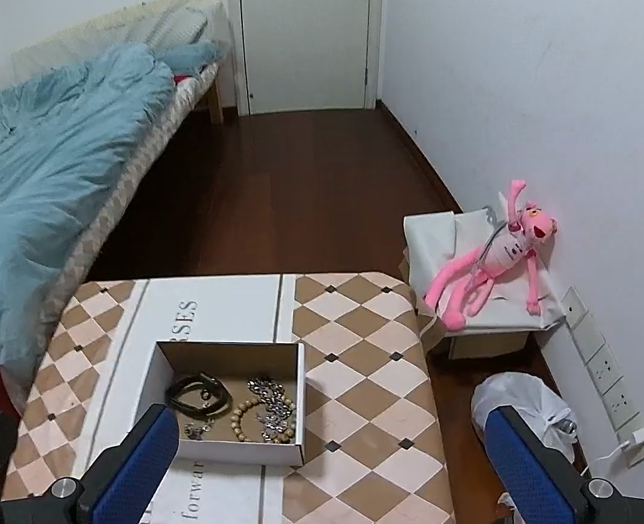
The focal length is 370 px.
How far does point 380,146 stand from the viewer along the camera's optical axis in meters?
2.00

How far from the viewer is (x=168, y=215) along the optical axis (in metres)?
1.52

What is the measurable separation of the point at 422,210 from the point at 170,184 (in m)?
1.21

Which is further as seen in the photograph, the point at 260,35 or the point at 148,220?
the point at 260,35

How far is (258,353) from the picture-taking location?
0.41 m

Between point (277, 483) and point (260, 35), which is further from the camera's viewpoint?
point (260, 35)

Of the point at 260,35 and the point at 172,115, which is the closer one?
the point at 172,115

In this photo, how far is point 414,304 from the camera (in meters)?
0.55

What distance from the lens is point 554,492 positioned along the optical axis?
0.196ft

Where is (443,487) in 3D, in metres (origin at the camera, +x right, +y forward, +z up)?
(0.132, 0.336, -0.242)

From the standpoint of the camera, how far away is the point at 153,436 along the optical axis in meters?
0.09

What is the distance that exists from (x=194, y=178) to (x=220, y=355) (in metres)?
1.53

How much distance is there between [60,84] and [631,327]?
2382mm

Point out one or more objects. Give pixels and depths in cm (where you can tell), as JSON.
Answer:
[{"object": "white bag", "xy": [527, 411]}, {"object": "pink plush", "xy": [491, 266], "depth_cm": 89.8}, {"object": "white block", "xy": [429, 236], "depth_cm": 104.8}]

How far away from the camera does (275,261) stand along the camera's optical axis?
4.251 feet

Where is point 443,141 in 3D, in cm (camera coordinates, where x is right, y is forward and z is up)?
(50.9, 147.8, 52.2)

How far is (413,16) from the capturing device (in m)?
1.53

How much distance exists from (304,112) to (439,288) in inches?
75.34
